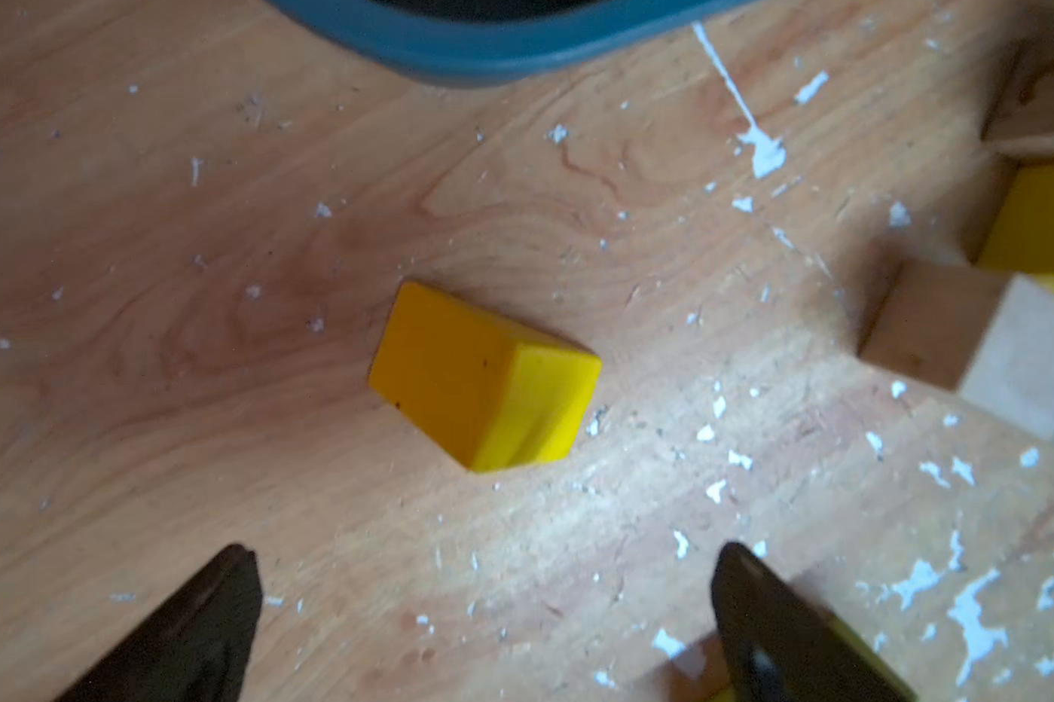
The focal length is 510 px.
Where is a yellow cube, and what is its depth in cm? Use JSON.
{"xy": [490, 383], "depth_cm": 11.1}
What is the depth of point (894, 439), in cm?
15.0
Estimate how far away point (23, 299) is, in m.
0.128
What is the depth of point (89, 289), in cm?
12.8
